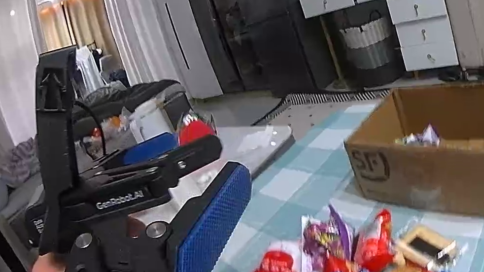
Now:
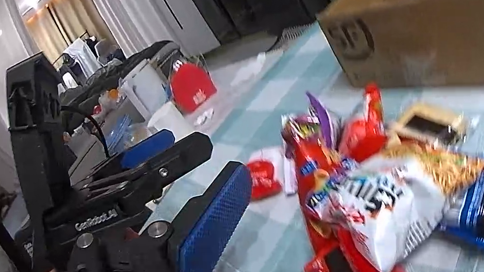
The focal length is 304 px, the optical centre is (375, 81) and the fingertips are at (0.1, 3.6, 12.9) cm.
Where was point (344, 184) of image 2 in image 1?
out of view
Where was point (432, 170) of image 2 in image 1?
out of view
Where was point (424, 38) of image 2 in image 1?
[433, 177]
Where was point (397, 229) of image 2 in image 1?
out of view
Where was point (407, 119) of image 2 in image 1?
[410, 239]
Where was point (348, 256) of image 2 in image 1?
out of view
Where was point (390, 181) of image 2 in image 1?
out of view
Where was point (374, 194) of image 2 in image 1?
out of view
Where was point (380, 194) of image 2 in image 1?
out of view
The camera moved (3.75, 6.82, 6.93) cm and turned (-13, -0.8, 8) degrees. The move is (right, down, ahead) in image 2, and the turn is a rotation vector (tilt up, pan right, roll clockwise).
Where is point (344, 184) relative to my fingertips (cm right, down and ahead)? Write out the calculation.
Match in image 1: out of view, so can't triangulate
Depth by eye: about 18.4 cm
Right of the camera: about -2.0 cm
Down from the camera: about 6.6 cm
Offset = (right, down, depth) - fingertips = (-2.0, 6.6, 18.4) - (0.1, 3.6, 12.9) = (-2.1, 3.0, 5.5) cm
Between the fingers? no
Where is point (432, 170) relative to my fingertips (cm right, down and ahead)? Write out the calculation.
Match in image 1: out of view, so can't triangulate
Depth by eye: about 17.7 cm
Right of the camera: about 3.5 cm
Down from the camera: about 5.5 cm
Offset = (right, down, depth) - fingertips = (3.5, 5.5, 17.7) - (0.1, 3.6, 12.9) = (3.4, 1.9, 4.8) cm
Between the fingers? no
